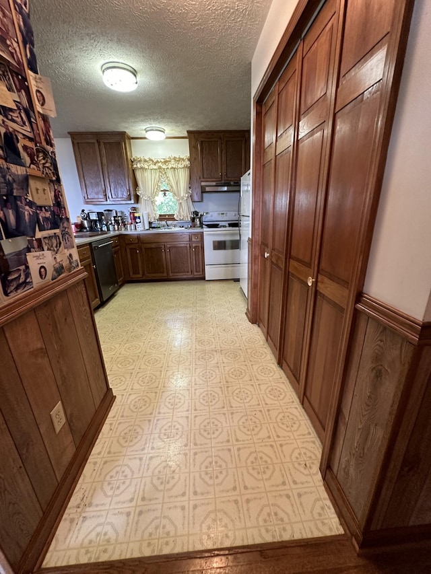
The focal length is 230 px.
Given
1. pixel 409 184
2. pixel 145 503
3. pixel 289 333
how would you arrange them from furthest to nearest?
pixel 289 333 → pixel 145 503 → pixel 409 184

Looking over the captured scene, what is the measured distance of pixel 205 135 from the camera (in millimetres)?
3725

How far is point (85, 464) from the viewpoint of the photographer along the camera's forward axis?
45.4 inches

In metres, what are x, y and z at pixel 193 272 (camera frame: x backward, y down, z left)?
(-4.05, -0.26, 0.39)

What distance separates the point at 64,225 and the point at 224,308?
2081 millimetres

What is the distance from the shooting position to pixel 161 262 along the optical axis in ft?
13.0

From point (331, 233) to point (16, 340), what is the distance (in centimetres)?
128

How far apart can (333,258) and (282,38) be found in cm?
130

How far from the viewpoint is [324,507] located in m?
0.96

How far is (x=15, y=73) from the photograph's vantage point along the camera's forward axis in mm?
822

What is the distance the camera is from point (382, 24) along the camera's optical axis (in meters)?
0.67

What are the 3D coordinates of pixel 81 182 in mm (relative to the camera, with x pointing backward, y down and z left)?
(-3850, -1763, 2243)

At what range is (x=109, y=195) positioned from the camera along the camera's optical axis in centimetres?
394

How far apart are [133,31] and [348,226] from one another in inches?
82.7

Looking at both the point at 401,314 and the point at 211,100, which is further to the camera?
the point at 211,100

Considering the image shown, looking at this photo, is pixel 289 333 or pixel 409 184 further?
pixel 289 333

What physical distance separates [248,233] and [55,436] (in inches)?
89.0

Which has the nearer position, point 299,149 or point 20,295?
point 20,295

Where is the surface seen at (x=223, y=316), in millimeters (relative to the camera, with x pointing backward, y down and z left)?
(-2701, 349, -91)

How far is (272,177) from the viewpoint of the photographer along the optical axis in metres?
1.75

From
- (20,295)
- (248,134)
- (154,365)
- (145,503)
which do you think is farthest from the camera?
(248,134)

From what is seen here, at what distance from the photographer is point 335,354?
3.36ft

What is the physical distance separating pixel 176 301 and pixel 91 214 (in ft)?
7.97
